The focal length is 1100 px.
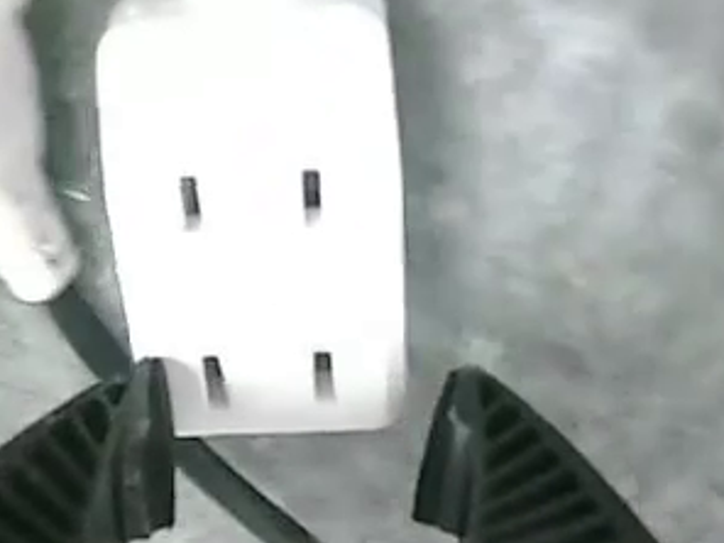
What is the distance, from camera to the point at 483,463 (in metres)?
0.112

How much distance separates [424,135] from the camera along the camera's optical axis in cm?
12.5

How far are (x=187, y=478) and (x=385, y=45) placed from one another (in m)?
0.076

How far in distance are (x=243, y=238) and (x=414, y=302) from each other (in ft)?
0.109

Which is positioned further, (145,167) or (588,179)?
(588,179)

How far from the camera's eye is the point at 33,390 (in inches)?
5.75

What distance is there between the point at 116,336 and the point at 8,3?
1.84 inches

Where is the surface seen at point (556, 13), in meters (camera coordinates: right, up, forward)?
(0.020, 0.027, 0.118)

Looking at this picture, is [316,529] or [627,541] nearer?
[627,541]

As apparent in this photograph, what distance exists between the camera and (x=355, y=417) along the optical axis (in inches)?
4.83

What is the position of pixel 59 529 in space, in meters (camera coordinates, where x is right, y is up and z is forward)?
(-0.027, -0.023, 0.098)

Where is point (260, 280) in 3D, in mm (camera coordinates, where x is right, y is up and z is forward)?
(-10, -1, 113)

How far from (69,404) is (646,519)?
85mm

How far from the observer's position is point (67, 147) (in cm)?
12.6

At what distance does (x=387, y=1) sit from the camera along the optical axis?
11.7 centimetres

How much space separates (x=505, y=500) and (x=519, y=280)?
0.037m

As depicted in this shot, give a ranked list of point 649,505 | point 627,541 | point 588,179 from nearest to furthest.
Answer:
1. point 627,541
2. point 588,179
3. point 649,505

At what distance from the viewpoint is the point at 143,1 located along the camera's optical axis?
104mm

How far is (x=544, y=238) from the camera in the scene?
133 millimetres

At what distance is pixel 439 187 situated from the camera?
0.129m

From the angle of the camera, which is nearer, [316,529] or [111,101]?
[111,101]

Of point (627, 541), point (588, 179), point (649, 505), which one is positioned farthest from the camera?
point (649, 505)
